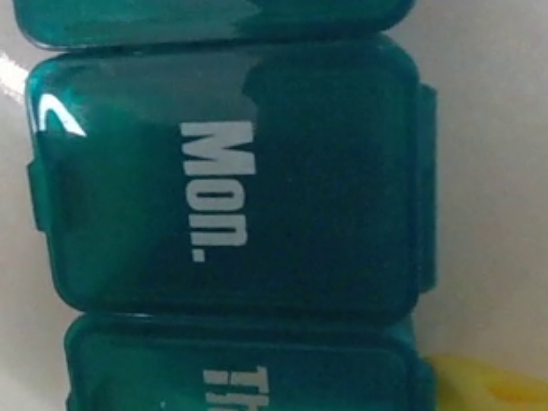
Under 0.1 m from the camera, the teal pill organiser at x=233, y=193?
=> yep
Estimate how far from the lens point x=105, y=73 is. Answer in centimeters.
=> about 6.4 cm
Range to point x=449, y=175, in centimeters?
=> about 8.9 cm
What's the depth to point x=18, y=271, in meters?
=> about 0.101 m
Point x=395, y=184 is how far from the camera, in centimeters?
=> about 6.6 cm
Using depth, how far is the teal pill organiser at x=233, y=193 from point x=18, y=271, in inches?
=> about 1.9 in
